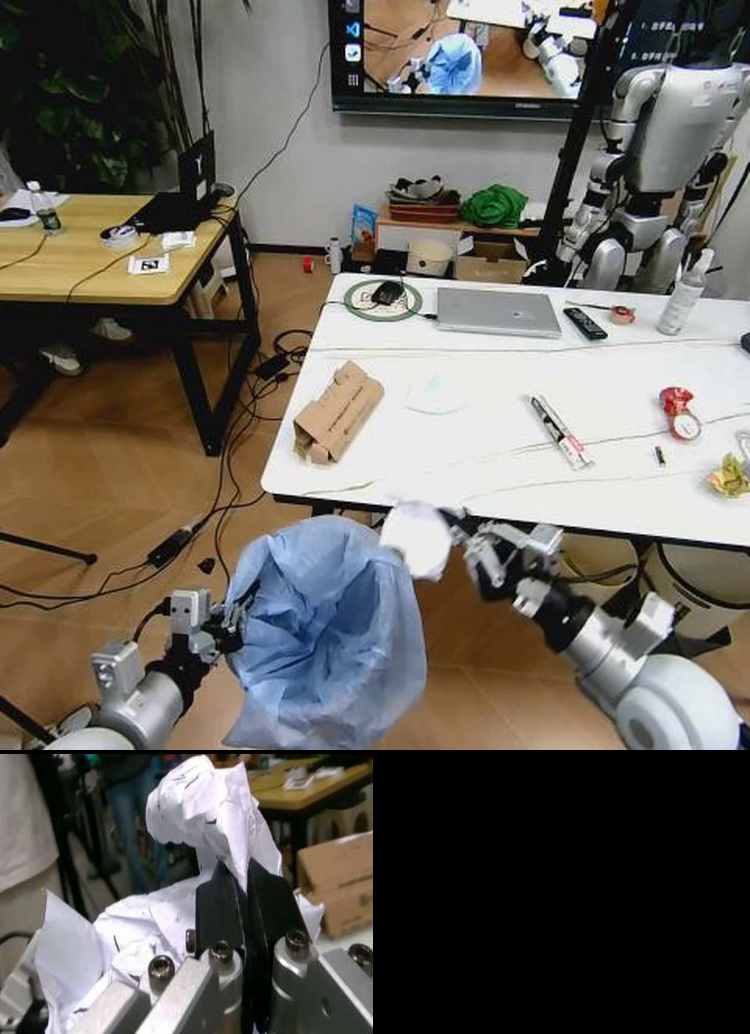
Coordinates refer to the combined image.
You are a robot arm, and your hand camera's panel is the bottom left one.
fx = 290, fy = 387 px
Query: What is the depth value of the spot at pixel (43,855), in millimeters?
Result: about 786 millimeters
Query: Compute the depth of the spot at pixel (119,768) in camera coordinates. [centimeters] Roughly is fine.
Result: about 225 centimeters
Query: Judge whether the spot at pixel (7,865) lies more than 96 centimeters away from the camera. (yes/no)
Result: no
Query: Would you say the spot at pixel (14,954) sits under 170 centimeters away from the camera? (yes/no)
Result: yes
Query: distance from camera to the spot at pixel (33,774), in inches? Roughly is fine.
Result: about 31 inches
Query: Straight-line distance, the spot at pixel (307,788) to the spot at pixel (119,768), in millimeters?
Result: about 1510 millimeters
